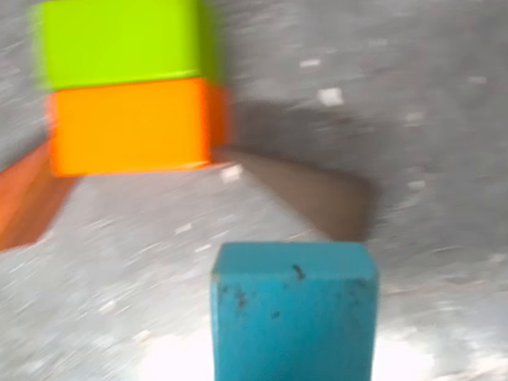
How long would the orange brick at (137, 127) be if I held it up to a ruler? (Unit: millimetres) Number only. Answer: 68
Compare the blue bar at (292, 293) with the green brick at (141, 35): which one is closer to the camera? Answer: blue bar
